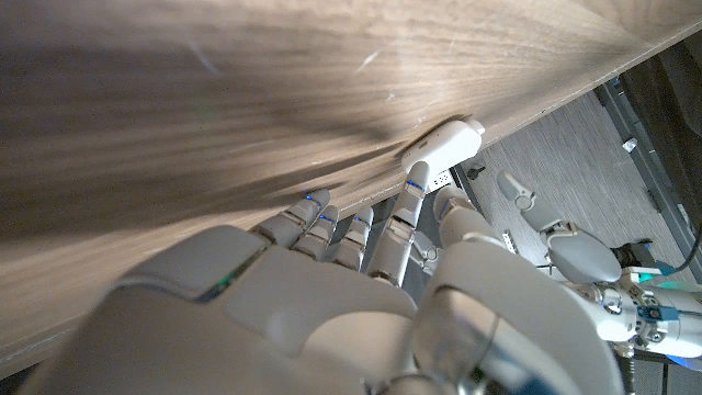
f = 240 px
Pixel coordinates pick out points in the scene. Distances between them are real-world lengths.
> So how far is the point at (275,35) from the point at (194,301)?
54 millimeters
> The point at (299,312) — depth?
60 millimeters
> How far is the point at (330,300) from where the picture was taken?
63 millimeters
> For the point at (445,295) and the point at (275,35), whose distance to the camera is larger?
The point at (445,295)
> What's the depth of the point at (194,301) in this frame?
56 millimeters
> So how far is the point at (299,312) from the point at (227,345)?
16 millimeters
